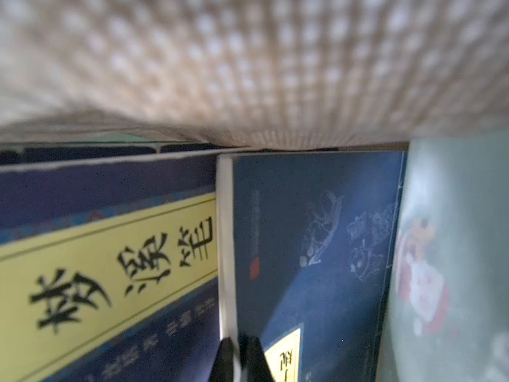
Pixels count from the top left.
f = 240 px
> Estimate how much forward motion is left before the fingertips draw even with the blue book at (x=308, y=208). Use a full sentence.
The forward distance from the fingertips along the approach axis to the blue book at (x=308, y=208) is 3.3 centimeters.
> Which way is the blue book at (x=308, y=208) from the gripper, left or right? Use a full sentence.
The blue book at (x=308, y=208) is positioned to the gripper's right.
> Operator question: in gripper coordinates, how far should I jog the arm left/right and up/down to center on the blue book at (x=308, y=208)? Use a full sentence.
To line the gripper up with the blue book at (x=308, y=208) in its own frame, it should move 3.3 centimeters to the right and 3.9 centimeters up.
